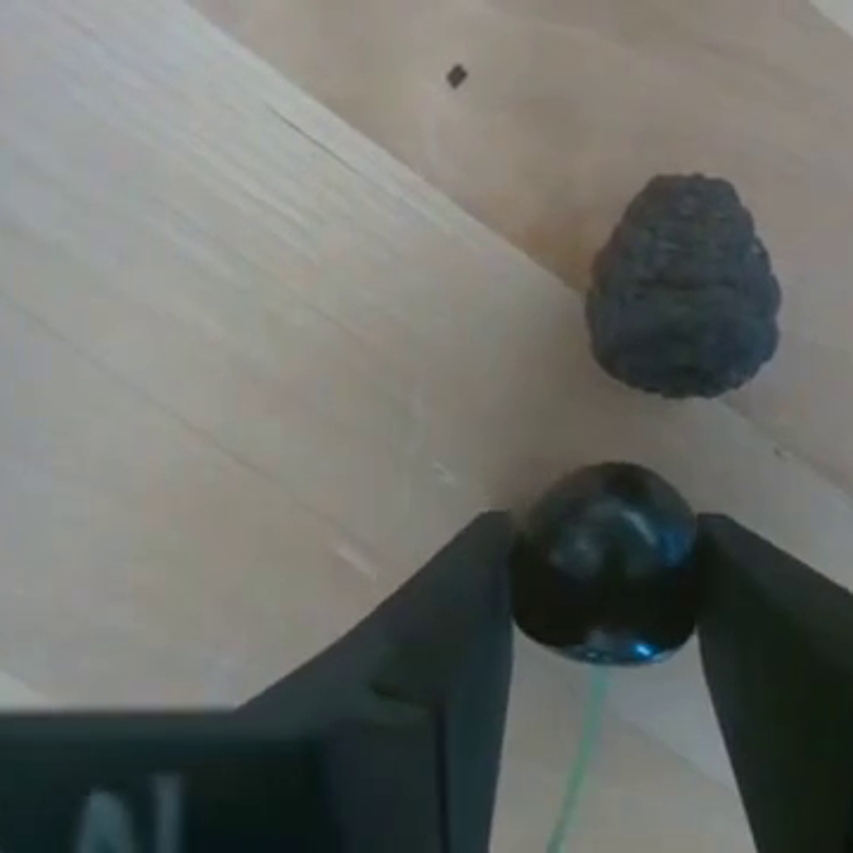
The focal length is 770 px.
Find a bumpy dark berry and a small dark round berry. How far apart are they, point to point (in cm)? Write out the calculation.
Bumpy dark berry: pixel (683, 283), depth ≈ 8.7 cm
Small dark round berry: pixel (607, 562), depth ≈ 9.4 cm
Offset across the image ≈ 3.4 cm
Depth offset = 9.4 - 8.7 = 0.7 cm
Straight-line distance = √(offset across the image² + depth offset²) = √(3.4² + 0.7²) = 3.5 cm
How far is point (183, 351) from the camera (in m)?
0.10
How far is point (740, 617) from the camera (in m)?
0.08
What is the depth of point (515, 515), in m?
0.10
